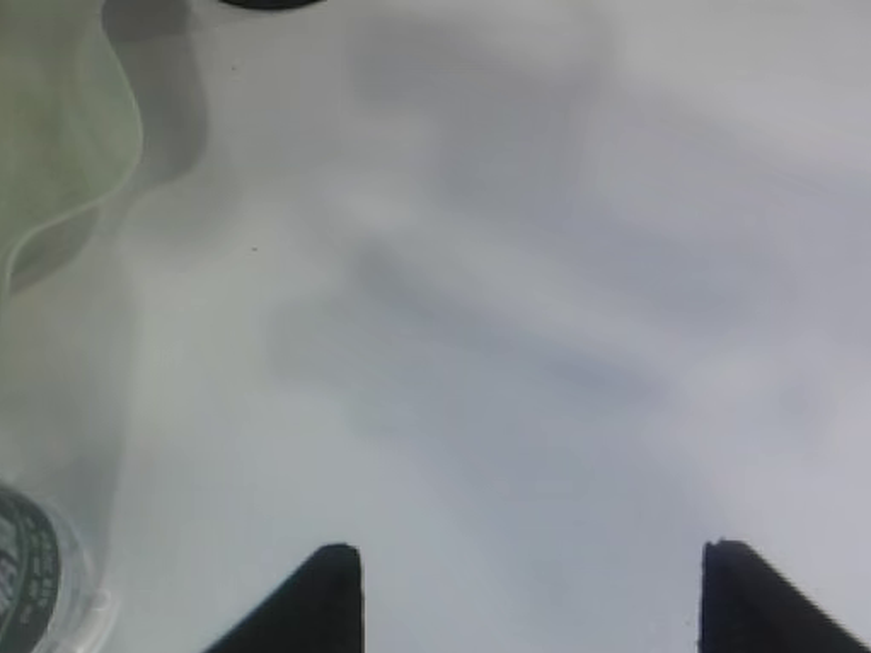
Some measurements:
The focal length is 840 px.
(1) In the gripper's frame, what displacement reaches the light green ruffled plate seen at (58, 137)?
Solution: 15.6 centimeters left, 4.7 centimeters up, 18.9 centimeters forward.
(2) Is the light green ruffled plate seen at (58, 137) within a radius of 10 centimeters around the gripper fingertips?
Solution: No.
